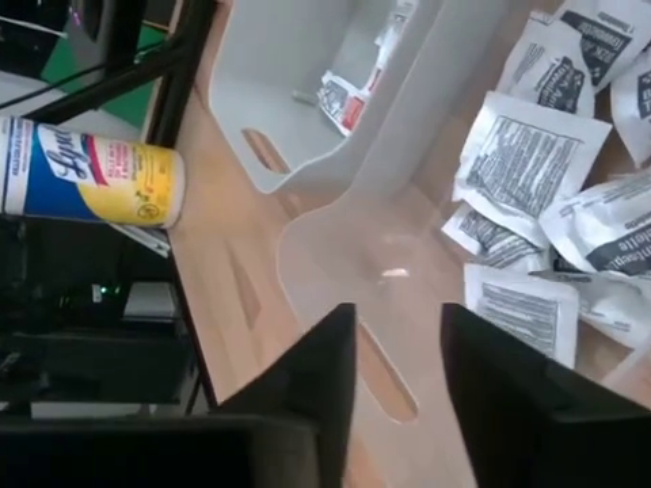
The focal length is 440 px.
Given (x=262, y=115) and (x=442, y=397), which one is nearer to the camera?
(x=442, y=397)

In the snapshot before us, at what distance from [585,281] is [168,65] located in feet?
1.85

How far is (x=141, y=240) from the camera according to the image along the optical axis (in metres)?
0.61

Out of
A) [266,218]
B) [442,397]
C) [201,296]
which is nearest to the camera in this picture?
[442,397]

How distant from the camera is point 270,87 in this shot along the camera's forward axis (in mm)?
312

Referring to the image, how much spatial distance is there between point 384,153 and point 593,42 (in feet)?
0.33

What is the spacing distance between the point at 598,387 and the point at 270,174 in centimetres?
20.4

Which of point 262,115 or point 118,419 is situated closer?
point 118,419

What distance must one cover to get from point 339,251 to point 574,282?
0.16 metres

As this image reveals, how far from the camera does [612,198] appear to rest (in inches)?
5.74

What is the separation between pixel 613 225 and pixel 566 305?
1.37 inches

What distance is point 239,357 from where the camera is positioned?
1.359 ft

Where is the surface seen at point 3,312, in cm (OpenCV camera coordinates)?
(-46.8, 10.0, 67.7)

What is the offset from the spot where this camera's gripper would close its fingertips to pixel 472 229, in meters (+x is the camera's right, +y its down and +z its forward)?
(0.048, -0.025, 0.090)

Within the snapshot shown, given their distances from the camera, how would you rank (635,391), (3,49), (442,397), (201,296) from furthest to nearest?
(3,49)
(201,296)
(442,397)
(635,391)

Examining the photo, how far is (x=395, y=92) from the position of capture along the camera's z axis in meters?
0.20

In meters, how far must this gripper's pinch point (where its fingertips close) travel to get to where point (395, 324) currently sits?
0.15

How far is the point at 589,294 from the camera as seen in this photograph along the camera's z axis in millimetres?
155

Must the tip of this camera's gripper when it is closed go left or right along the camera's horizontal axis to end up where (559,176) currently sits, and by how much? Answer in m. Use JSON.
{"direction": "right", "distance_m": 0.072}

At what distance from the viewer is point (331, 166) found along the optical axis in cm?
21.5

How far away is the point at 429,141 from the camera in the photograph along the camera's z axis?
233 millimetres

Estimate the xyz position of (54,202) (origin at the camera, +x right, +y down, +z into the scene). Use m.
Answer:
(-0.295, -0.045, 0.504)

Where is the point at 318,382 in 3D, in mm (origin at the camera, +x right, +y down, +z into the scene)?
(-1, 21, 67)

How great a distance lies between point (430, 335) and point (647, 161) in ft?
0.42

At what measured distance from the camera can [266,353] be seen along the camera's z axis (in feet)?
1.22

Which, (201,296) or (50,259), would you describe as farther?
(50,259)

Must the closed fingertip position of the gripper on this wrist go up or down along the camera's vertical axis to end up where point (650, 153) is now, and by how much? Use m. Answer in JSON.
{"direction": "up", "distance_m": 0.050}
